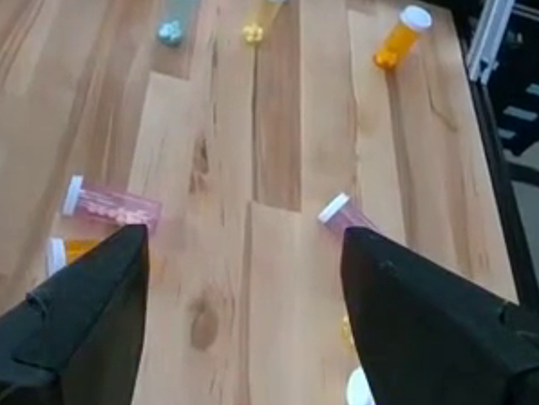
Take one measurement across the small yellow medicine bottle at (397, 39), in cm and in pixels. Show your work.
Real size ≈ 6.5 cm
Edge pixels: (377, 64), (424, 9)
Apparent size = sqrt((424 - 377)^2 + (64 - 9)^2) = 72 px
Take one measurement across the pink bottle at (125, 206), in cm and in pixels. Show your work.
Real size ≈ 6.5 cm
Edge pixels: (67, 194), (159, 213)
Apparent size = sqrt((159 - 67)^2 + (213 - 194)^2) = 94 px
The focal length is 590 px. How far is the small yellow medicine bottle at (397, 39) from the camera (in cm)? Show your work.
Depth = focal length * real size / apparent size = 590 * 6.5 / 72 = 53.3 cm
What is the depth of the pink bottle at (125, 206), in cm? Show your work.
Depth = focal length * real size / apparent size = 590 * 6.5 / 94 = 40.8 cm
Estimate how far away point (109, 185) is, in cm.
41.4
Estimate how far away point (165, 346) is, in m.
0.36
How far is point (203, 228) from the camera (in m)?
0.42
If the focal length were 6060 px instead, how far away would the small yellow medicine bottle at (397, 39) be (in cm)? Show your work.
Depth = focal length * real size / apparent size = 6060 * 6.5 / 72 = 547.1 cm
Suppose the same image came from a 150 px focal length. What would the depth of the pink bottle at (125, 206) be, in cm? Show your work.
Depth = focal length * real size / apparent size = 150 * 6.5 / 94 = 10.4 cm
